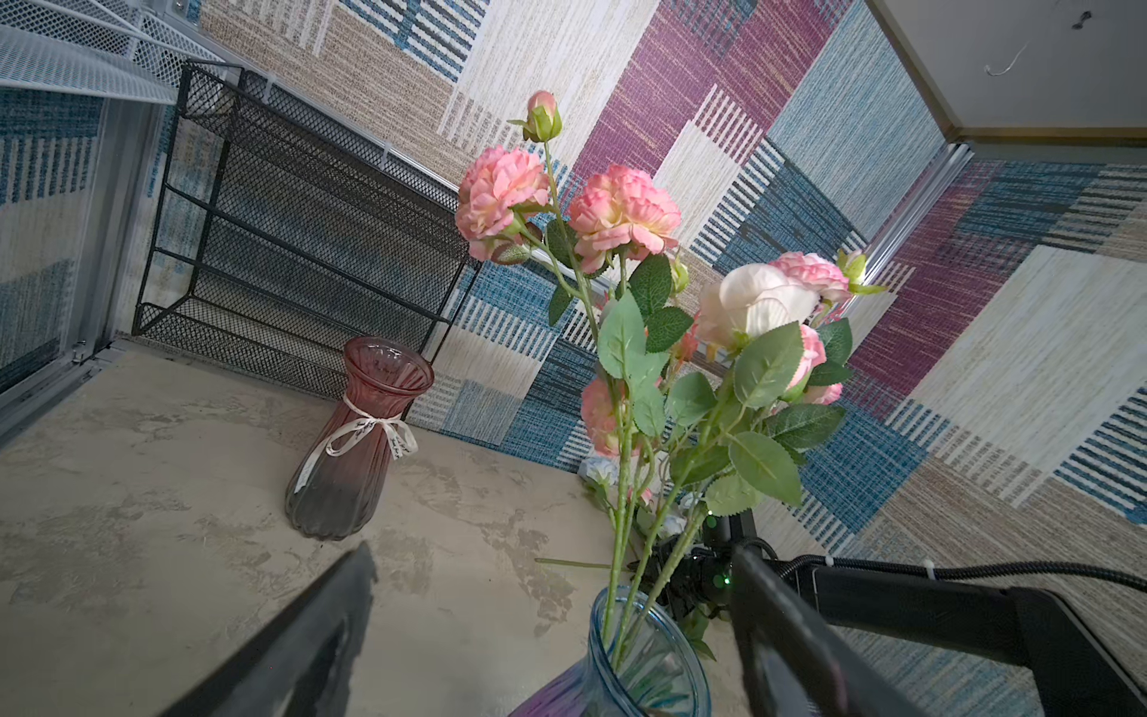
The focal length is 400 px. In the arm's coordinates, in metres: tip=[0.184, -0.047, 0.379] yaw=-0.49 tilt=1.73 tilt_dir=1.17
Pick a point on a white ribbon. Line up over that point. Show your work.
White ribbon: at (360, 426)
Spot straight below the gripper: below the image
Offset right in the image ≈ -0.113 m
Offset up in the image ≈ 0.309 m
Image right, in the arm's axes = (cos(yaw), sin(yaw)) = (cos(-0.49), sin(-0.49)) = (0.882, -0.471)
Image up, in the arm's axes = (-sin(yaw), cos(yaw)) = (0.471, 0.882)
Move = offset right · image right + offset up · image up = -0.113 · (0.882, -0.471) + 0.309 · (0.471, 0.882) = (0.046, 0.326) m
Goal = tip + move = (0.184, -0.047) + (0.046, 0.326) = (0.230, 0.279) m
Length of the move = √(0.046² + 0.326²) = 0.329 m
Lined up before the move (within 0.02 m)? 0.329 ≥ 0.02, so no
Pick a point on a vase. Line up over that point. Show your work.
Vase: at (340, 474)
Spot straight below the gripper: below the image
Offset right in the image ≈ -0.113 m
Offset up in the image ≈ 0.316 m
Image right, in the arm's axes = (cos(yaw), sin(yaw)) = (cos(-0.49), sin(-0.49)) = (0.882, -0.471)
Image up, in the arm's axes = (-sin(yaw), cos(yaw)) = (0.471, 0.882)
Move = offset right · image right + offset up · image up = -0.113 · (0.882, -0.471) + 0.316 · (0.471, 0.882) = (0.049, 0.332) m
Goal = tip + move = (0.184, -0.047) + (0.049, 0.332) = (0.233, 0.285) m
Length of the move = √(0.049² + 0.332²) = 0.336 m
Lined up before the move (within 0.02 m)? 0.336 ≥ 0.02, so no
